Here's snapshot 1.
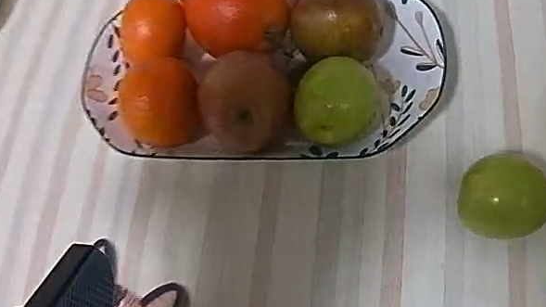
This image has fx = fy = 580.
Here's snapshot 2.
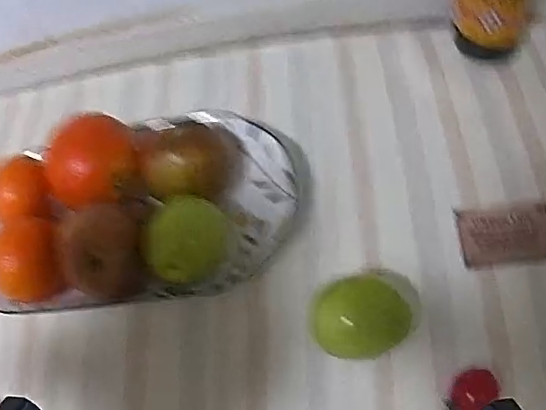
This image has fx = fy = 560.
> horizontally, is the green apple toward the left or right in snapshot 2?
right
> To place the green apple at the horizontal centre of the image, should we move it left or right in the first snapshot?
left
